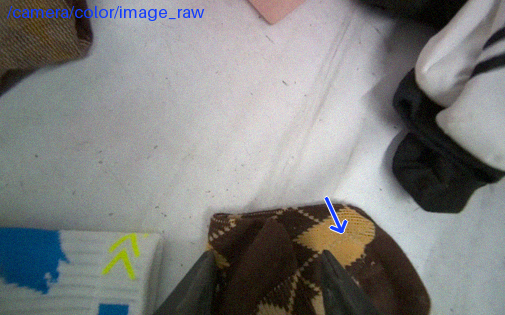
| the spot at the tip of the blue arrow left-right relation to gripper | right |
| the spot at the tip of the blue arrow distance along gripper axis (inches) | 0.4 |
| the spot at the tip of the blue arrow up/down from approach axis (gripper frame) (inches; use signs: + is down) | -0.3 |
